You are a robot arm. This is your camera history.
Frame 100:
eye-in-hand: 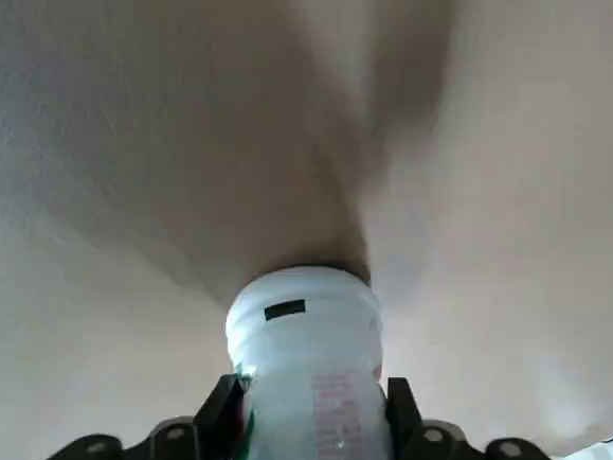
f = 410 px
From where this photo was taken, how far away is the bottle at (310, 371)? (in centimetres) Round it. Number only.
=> 13
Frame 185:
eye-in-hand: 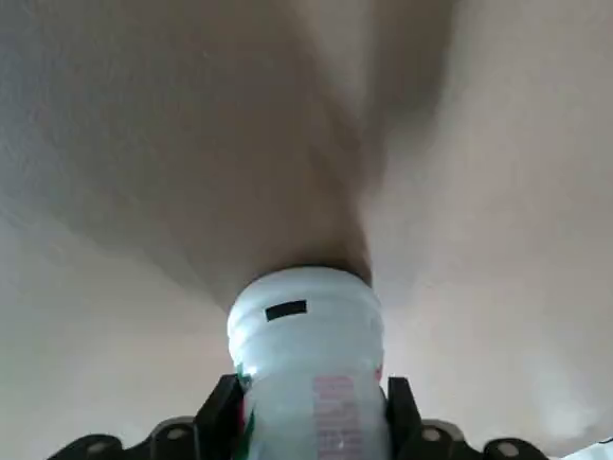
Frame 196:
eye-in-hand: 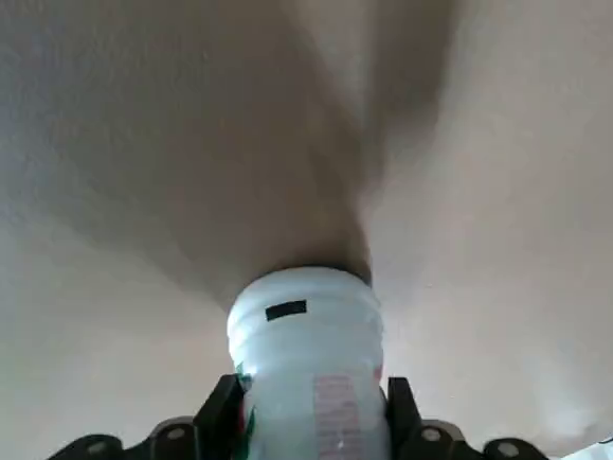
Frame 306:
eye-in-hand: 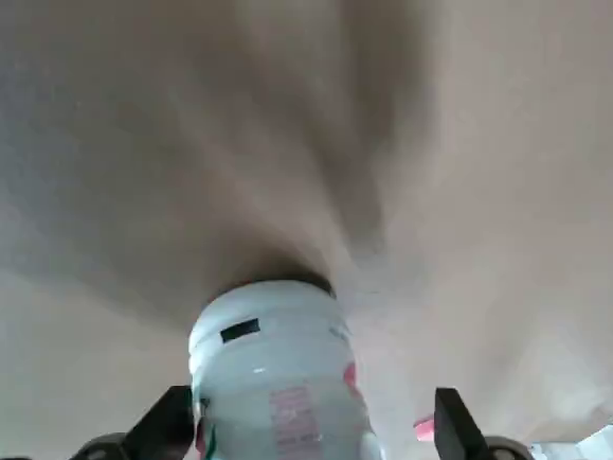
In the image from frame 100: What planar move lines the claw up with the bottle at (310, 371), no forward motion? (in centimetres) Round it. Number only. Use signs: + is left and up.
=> [0, 2]
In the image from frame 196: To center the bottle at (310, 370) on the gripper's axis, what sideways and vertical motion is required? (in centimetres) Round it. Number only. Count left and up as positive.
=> [0, 2]
